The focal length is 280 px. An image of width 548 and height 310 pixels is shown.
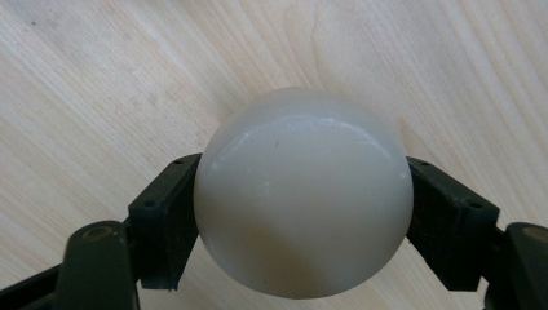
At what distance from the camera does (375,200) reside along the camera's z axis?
77 mm

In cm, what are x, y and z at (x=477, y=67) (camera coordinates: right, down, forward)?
(10.2, -4.4, 14.0)

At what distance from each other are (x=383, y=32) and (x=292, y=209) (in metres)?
0.10

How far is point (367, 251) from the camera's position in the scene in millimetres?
81

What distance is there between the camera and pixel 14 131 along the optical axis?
13.9cm

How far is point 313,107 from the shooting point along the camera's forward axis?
0.240 ft

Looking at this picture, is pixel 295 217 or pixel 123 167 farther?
pixel 123 167

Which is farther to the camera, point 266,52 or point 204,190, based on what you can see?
point 266,52

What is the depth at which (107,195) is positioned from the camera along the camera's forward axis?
15.3 centimetres

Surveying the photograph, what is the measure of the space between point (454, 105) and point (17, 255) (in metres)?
0.26

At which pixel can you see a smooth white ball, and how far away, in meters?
(303, 194), 0.075 meters

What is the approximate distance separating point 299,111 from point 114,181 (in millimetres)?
123

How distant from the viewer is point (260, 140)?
7.2cm

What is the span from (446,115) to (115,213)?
0.19 meters

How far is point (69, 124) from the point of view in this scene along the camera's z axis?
0.14 m

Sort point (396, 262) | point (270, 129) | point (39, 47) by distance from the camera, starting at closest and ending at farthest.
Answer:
1. point (270, 129)
2. point (39, 47)
3. point (396, 262)

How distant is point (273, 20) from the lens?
0.421 ft

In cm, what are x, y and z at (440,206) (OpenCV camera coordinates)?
(4.4, 1.4, 7.4)
